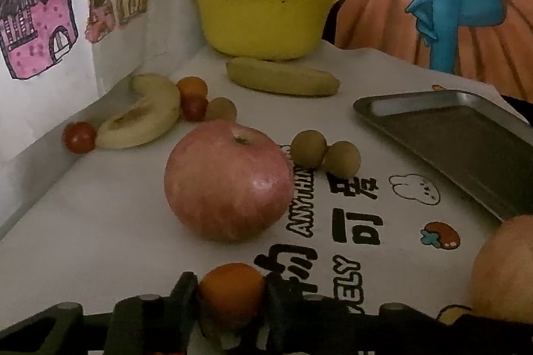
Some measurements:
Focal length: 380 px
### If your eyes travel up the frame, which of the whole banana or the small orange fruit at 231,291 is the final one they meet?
The whole banana

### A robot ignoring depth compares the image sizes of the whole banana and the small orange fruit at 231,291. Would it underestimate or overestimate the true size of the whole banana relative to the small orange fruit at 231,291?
Underestimate

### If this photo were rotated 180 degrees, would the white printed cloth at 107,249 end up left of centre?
No

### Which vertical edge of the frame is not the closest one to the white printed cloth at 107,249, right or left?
Right

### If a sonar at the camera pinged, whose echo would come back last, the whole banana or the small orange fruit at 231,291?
The whole banana

